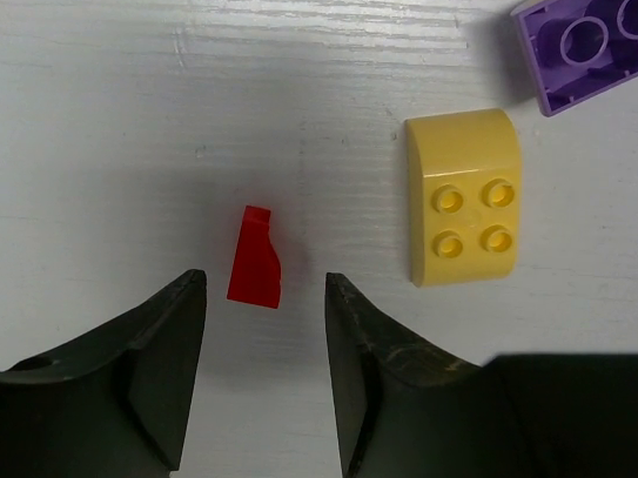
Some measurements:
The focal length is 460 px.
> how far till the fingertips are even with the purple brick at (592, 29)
0.045 m forward.
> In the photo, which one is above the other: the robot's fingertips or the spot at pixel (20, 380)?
The robot's fingertips.
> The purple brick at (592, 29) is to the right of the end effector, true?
Yes
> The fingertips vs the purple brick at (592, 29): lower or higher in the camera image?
Lower.
